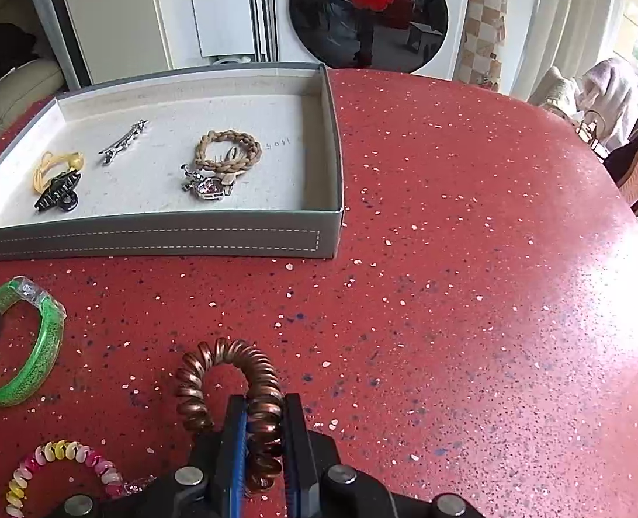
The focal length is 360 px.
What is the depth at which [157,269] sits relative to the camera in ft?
0.623

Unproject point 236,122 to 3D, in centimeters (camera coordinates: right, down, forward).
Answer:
(-6.5, -11.8, 28.5)

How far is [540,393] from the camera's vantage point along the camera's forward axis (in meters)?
0.158

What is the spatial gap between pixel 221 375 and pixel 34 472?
11.2 centimetres

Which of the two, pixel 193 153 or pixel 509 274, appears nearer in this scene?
pixel 509 274

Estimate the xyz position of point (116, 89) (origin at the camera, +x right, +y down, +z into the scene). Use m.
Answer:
(-0.195, -0.185, 0.298)

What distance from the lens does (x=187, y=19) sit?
0.906 metres

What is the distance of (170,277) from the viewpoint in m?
0.187

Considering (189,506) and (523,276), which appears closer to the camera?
(189,506)

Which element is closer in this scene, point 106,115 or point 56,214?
point 56,214

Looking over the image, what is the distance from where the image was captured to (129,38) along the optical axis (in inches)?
28.70

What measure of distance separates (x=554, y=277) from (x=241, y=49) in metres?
1.210

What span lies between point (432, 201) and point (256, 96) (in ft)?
0.640

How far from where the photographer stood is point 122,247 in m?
0.187

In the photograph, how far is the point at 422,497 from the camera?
0.412ft

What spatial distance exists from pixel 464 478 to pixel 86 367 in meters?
0.193

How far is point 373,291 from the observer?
0.623 feet

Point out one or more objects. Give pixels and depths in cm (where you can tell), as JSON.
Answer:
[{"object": "pink-yellow spiral tie", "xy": [59, 452]}, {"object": "tray", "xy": [153, 242], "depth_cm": 18.5}, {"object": "brown spiral hair tie", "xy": [211, 361]}]
